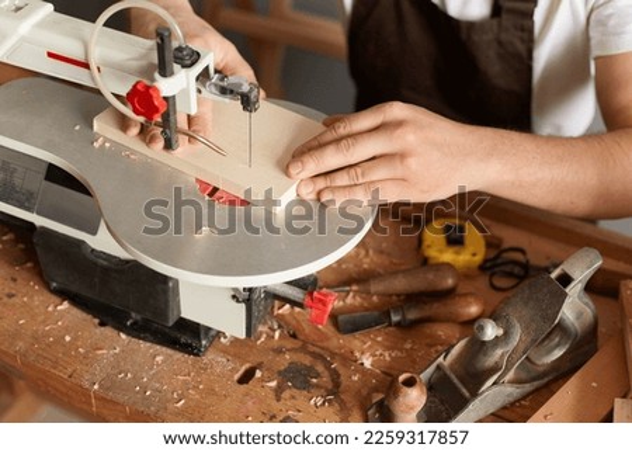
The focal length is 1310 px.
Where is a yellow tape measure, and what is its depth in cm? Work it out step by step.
Location: (452, 243)
Edge pixels: (422, 235), (483, 252)
Apparent size = √((483 - 422)² + (252 - 235)²) = 63 px
Physical size ≈ 6.4 cm
Depth = focal length · physical size / apparent size = 1310 · 6.4 / 63 = 133.1 cm
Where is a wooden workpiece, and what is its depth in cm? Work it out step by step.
Location: (238, 142)
Edge pixels: (94, 128), (316, 134)
Apparent size = √((316 - 94)² + (134 - 128)²) = 222 px
Physical size ≈ 20.3 cm
Depth = focal length · physical size / apparent size = 1310 · 20.3 / 222 = 119.8 cm
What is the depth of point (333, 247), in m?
1.143
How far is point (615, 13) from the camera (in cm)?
131.0
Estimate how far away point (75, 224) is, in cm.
120.7
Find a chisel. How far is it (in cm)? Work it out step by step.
Location: (416, 314)
Edge pixels: (337, 325), (483, 304)
Apparent size = √((483 - 337)² + (325 - 304)²) = 148 px
Physical size ≈ 14.0 cm
Depth = focal length · physical size / apparent size = 1310 · 14.0 / 148 = 123.9 cm
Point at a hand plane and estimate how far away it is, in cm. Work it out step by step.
Location: (511, 349)
Edge pixels: (371, 419), (598, 264)
Apparent size = √((598 - 371)² + (419 - 264)²) = 275 px
Physical size ≈ 24.4 cm
Depth = focal length · physical size / apparent size = 1310 · 24.4 / 275 = 116.2 cm
